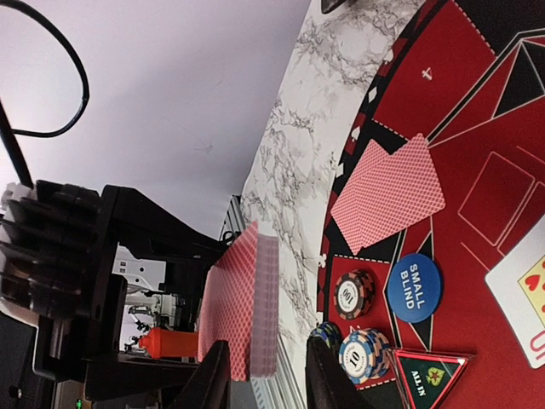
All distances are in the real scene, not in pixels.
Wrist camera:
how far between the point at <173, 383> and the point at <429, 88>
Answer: The vector from the point at <173, 383> to the point at <429, 88> has a length of 257 mm.
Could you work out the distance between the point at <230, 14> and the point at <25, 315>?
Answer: A string stretched from the point at <230, 14> to the point at <25, 315> would measure 531 mm.
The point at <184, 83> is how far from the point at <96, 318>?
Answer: The point at <96, 318> and the point at <184, 83> sit about 490 mm from each other.
